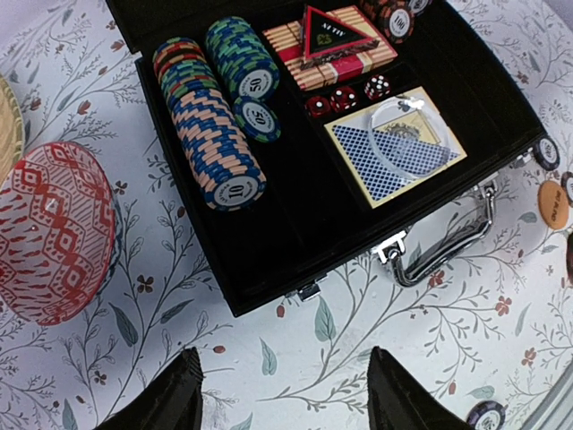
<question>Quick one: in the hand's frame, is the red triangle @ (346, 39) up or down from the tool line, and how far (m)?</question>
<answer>0.117 meters up</answer>
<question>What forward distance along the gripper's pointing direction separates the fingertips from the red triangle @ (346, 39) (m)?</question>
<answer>0.177 meters</answer>
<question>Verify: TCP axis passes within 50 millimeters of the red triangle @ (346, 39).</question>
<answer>nope</answer>
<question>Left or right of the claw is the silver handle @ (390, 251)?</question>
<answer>right</answer>
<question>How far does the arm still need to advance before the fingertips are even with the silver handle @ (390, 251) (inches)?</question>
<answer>3.5 inches</answer>
